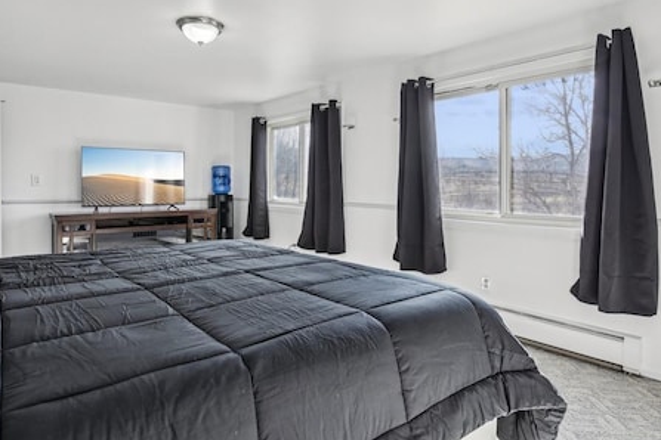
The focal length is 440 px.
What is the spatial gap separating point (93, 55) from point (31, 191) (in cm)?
206

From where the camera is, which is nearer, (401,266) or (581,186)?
(581,186)

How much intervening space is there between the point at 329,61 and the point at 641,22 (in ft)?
7.49

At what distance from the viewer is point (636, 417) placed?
7.43 feet

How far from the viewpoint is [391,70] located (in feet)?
13.3

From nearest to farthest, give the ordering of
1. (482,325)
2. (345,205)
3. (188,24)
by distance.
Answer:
(482,325) → (188,24) → (345,205)

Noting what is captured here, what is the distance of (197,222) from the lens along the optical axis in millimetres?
5648

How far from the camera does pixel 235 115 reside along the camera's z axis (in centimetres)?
629

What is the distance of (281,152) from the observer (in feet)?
19.0

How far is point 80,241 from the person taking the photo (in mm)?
4956

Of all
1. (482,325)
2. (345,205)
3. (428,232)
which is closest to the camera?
(482,325)

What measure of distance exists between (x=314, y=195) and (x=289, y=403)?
147 inches

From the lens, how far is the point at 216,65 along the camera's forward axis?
402 cm

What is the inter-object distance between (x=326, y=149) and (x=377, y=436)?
11.9ft

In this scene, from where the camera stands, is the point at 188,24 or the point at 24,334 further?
the point at 188,24

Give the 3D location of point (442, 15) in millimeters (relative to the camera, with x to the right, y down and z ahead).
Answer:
(734, -1345, 2832)

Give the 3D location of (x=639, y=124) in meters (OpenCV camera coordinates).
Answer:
(1.77, -0.55, 2.55)

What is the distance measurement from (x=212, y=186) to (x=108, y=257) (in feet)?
12.5

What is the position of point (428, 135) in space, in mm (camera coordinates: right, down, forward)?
(807, -714, 3659)

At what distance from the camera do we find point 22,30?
9.98 feet

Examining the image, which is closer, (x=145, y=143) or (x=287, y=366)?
(x=287, y=366)

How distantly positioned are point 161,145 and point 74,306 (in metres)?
4.58

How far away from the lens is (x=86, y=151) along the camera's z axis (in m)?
5.02
